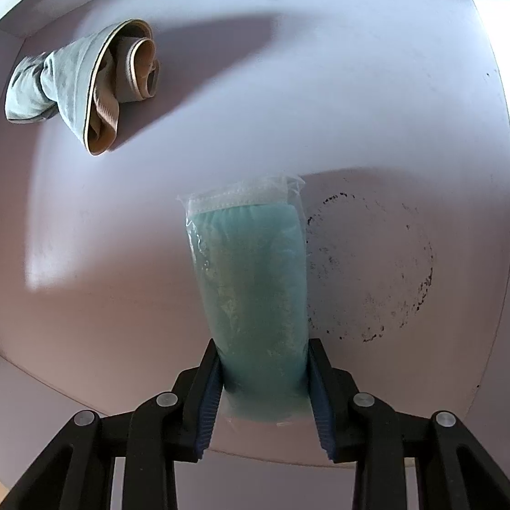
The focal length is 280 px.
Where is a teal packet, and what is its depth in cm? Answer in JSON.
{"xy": [246, 230], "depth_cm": 8.4}
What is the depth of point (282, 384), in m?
0.099
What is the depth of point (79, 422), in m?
0.059
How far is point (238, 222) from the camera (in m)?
0.084
